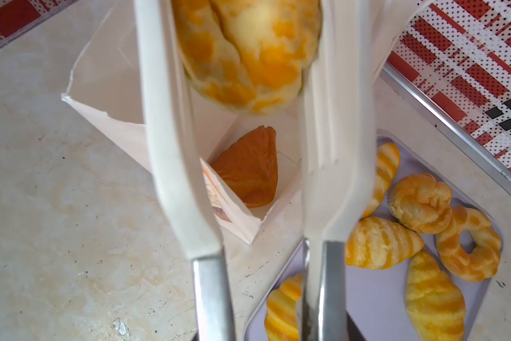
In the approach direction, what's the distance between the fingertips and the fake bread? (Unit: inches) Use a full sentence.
The axial distance from the jaws to the fake bread is 6.0 inches.
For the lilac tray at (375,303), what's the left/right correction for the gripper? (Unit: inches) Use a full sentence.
I need to move sideways to line up with the lilac tray, and the move is 5.9 inches right.
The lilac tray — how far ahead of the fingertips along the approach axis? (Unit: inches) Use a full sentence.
Looking down the gripper's axis, the fingertips are behind the lilac tray by 7.1 inches.
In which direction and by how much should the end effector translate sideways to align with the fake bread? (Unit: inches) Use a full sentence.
The lateral move that lines the hand up with the fake bread is 8.4 inches right.
